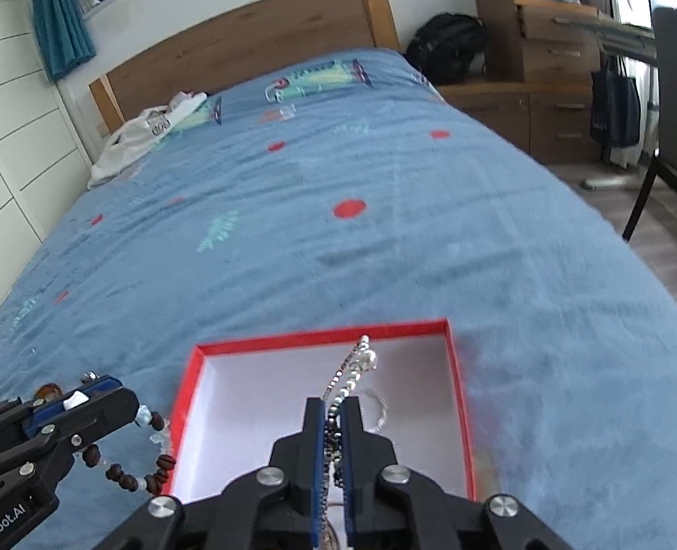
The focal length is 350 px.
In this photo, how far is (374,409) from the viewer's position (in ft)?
0.77

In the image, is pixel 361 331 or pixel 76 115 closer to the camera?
pixel 361 331

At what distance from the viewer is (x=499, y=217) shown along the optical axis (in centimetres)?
36.5

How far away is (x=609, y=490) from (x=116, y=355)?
1.586ft

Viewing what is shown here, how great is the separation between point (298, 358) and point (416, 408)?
10.2cm

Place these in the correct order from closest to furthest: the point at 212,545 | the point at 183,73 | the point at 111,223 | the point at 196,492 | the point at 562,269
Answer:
the point at 212,545, the point at 196,492, the point at 562,269, the point at 111,223, the point at 183,73

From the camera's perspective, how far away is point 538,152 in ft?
4.62

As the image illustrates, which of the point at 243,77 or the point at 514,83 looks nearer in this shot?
the point at 514,83

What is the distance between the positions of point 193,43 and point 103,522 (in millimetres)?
1827

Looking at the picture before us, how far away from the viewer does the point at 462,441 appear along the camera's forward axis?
0.607ft

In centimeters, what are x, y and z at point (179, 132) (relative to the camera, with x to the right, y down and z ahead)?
(-61.3, -57.6, 119.9)

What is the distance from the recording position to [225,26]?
129.5cm

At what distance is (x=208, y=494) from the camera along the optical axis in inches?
8.17

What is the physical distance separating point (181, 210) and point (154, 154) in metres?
0.73

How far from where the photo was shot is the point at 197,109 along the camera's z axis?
1256 mm

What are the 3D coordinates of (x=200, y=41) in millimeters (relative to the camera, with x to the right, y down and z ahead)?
(-646, -1153, 1323)

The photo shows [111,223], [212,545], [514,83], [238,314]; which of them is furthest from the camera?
[514,83]

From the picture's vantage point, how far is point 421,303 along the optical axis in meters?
0.30

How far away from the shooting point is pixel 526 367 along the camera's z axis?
0.22 m

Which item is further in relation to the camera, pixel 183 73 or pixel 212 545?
pixel 183 73

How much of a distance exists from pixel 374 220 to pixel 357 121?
46.5 centimetres

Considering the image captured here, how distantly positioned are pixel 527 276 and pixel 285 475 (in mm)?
286

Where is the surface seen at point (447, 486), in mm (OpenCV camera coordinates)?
(68, 128, 180)
